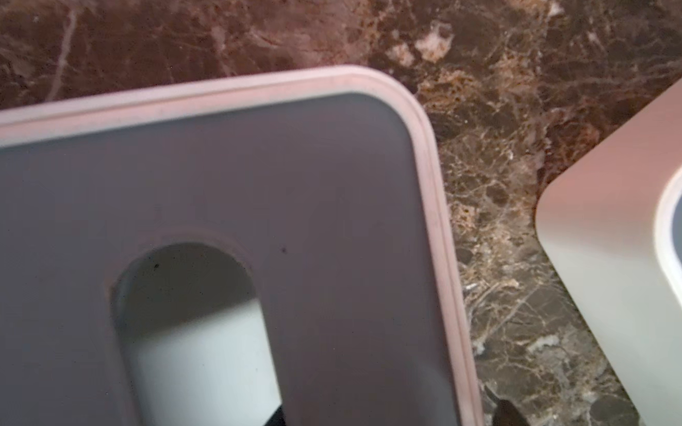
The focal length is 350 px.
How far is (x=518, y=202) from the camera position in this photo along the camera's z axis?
14.2cm

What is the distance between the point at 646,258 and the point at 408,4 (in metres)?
0.12

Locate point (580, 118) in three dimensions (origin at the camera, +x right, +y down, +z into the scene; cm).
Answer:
(10.8, -4.0, 14.3)

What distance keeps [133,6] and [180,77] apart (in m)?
0.03

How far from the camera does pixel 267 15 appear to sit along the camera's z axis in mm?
139

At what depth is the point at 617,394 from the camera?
0.14 meters

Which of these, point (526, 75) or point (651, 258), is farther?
point (526, 75)

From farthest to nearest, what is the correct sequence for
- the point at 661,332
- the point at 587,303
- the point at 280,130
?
the point at 587,303
the point at 661,332
the point at 280,130

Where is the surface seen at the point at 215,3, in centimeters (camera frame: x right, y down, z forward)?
(-4.4, -7.2, 13.9)

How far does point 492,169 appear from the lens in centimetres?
14.2

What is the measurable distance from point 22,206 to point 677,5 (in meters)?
0.25

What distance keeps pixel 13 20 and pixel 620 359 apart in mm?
258

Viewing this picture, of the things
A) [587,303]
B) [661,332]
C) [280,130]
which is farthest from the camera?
[587,303]

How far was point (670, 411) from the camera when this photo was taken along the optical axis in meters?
0.12

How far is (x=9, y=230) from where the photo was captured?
0.268 feet

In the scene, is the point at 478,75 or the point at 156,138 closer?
the point at 156,138

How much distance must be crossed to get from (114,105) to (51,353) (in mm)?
51

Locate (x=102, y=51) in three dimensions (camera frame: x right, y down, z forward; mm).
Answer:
(-82, -53, 138)

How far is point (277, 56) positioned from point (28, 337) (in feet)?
0.35

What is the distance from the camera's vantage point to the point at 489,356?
0.14m

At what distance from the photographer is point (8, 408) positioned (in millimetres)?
83

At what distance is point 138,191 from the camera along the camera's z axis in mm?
78

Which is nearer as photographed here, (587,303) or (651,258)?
(651,258)
